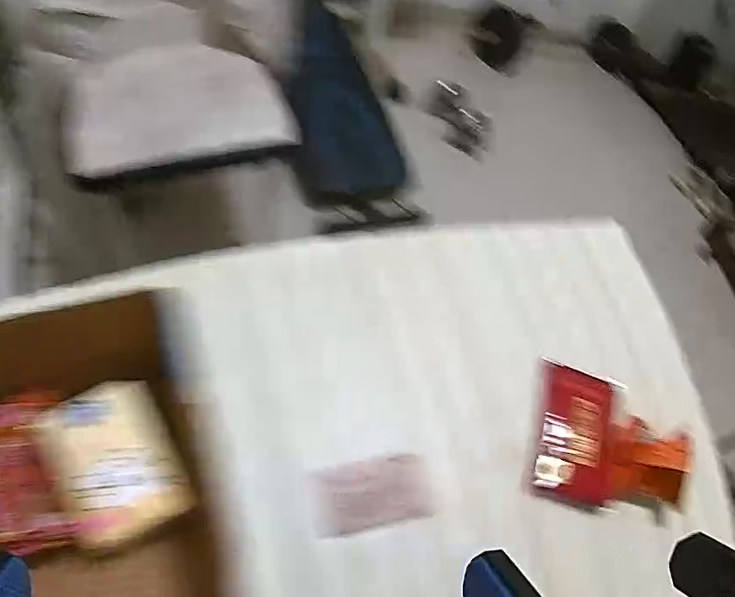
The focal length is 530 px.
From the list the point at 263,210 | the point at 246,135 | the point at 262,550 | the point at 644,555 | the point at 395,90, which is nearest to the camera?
the point at 262,550

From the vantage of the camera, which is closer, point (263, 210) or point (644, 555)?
point (644, 555)

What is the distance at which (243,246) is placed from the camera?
1.25m

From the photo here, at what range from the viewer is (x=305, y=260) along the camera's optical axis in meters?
0.43

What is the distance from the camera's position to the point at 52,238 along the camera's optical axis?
3.701 feet

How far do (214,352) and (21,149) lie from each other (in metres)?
0.72

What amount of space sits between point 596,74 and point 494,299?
7.626 feet

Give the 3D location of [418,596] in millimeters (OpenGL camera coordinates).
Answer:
(43, -198, -317)

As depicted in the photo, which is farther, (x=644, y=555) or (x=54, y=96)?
(x=54, y=96)

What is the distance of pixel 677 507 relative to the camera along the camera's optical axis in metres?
0.40

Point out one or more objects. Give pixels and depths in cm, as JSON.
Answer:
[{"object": "orange packet", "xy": [659, 464], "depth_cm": 37.3}, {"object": "weight bench", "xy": [345, 115], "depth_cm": 138.7}, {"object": "small pink card", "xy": [370, 494], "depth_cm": 34.6}, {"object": "white-clothed table", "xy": [414, 348], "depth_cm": 41.4}, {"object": "red packet", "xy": [573, 434], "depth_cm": 39.8}, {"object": "grey armchair", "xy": [172, 107], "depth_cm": 91.5}]

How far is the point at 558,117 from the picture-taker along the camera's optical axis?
1887 millimetres

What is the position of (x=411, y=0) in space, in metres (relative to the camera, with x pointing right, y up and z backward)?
(0.248, 1.244, -1.946)

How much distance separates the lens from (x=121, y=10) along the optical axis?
0.90 meters

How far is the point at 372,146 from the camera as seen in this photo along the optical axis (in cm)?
137.1

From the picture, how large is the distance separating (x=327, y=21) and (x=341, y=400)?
1526mm

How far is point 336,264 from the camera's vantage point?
1.441ft

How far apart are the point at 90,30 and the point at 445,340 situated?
96.5cm
